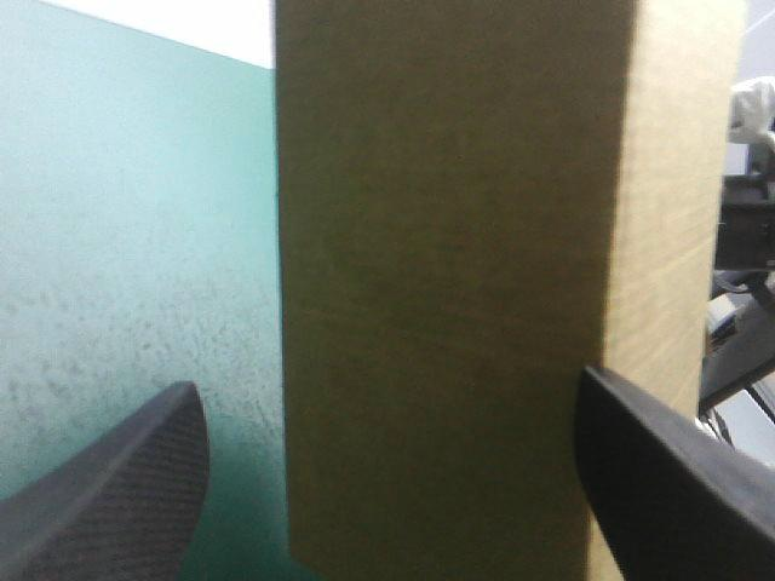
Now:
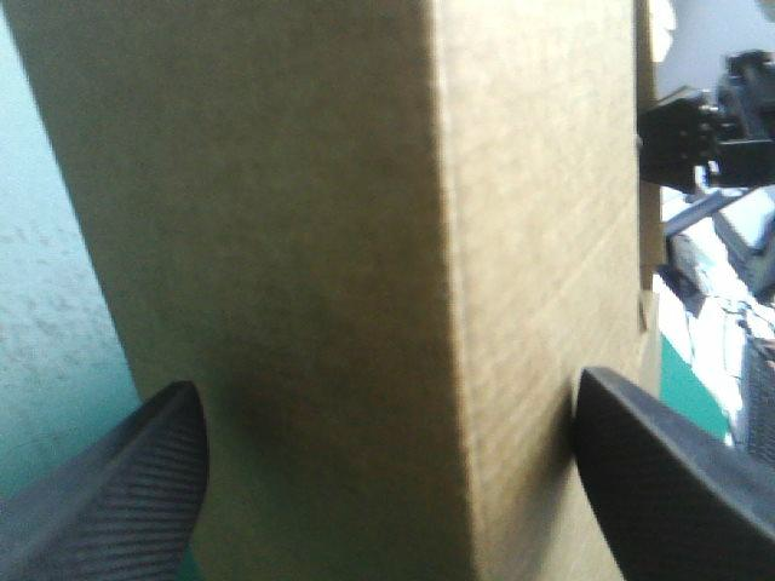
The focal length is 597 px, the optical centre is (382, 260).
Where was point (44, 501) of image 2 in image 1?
on the gripper
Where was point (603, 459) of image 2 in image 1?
on the gripper
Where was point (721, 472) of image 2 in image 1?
on the gripper
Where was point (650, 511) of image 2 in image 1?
on the gripper
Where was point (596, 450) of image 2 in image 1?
on the gripper
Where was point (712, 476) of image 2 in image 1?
on the gripper
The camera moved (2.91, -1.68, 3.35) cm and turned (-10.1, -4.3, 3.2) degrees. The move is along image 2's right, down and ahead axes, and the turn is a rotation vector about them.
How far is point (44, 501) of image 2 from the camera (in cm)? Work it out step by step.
Same point in image 1: it moves with the camera, so can't triangulate
Estimated depth ≈ 7.7 cm
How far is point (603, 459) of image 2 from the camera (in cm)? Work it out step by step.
Same point in image 1: it moves with the camera, so can't triangulate
Estimated depth ≈ 10.6 cm
